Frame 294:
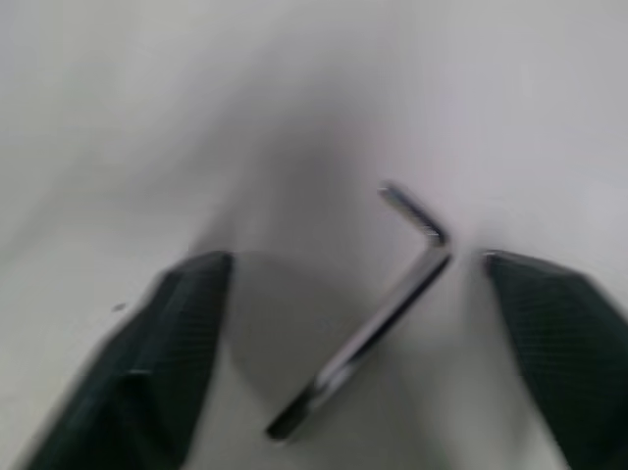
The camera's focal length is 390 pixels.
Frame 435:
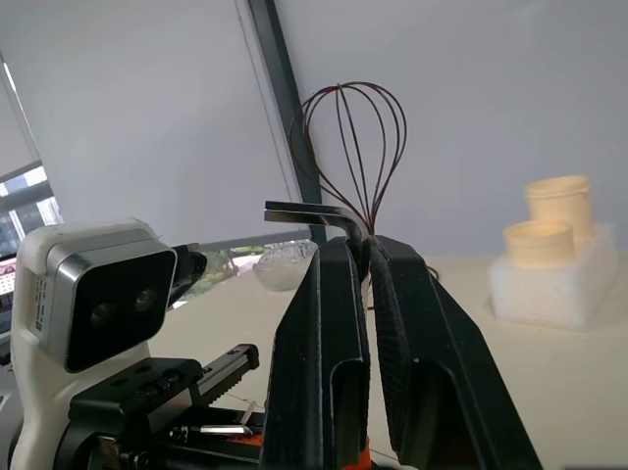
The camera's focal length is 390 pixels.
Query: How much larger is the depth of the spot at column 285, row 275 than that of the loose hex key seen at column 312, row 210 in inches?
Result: Approximately 22.4 in.
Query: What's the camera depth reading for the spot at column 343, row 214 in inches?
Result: About 4.2 in.
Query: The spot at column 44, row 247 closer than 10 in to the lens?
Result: yes
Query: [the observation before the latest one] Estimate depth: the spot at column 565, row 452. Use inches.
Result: Approximately 2.7 in.
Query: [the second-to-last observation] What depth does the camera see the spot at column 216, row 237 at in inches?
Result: Approximately 4.2 in.
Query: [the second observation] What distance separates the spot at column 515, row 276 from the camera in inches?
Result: Looks like 14.5 in.
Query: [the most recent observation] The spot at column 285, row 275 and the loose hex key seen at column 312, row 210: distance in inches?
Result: roughly 22.7 in
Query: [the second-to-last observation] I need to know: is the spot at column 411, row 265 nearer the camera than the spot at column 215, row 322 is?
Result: no
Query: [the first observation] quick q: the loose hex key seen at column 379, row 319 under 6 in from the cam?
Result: yes
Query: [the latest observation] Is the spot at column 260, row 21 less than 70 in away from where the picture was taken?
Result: yes
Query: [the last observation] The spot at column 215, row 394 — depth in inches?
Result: 6.0 in or so.
